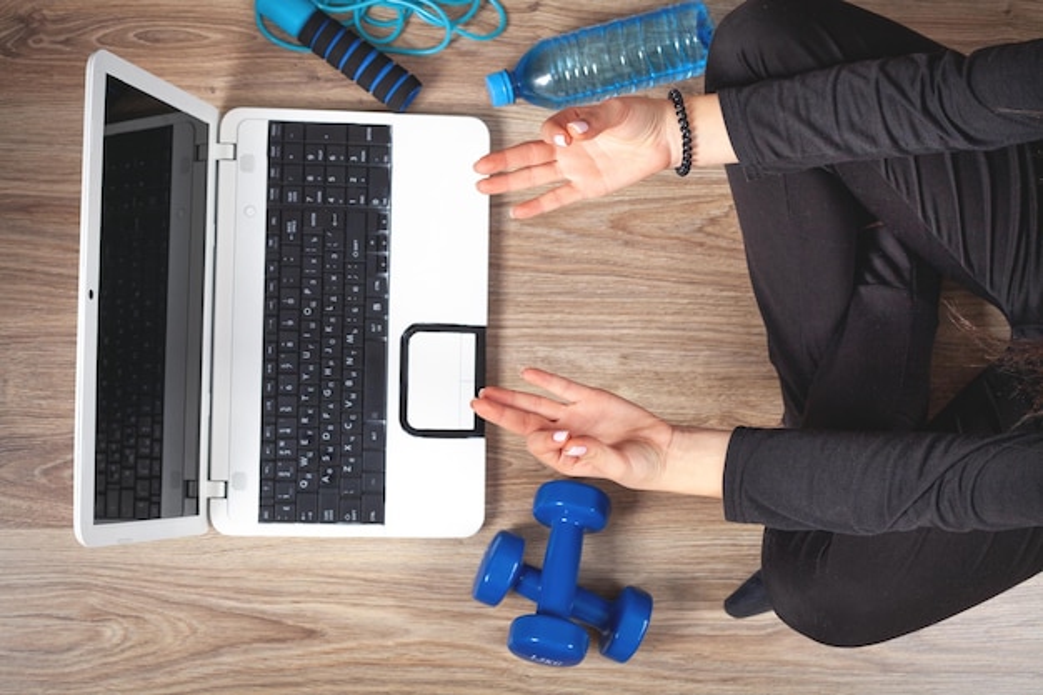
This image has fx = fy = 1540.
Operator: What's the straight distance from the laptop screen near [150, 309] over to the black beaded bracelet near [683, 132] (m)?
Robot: 0.45
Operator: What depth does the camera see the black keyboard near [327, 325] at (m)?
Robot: 1.32
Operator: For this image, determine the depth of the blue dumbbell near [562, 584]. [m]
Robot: 1.31
